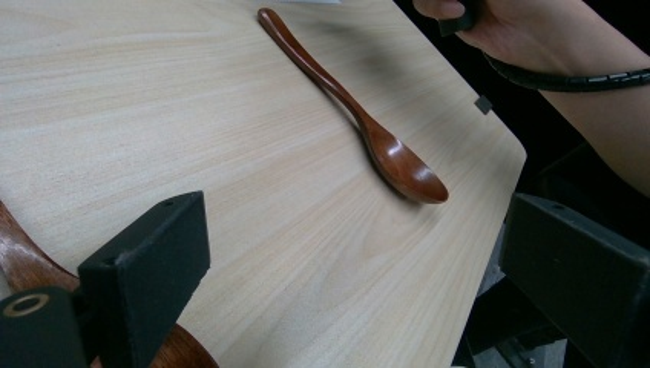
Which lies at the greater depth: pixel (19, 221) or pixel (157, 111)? pixel (157, 111)
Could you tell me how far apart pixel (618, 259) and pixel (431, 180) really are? 15.8cm
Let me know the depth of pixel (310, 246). 15.8cm
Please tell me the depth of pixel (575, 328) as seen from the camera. 7.2cm
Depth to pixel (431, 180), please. 21.9cm
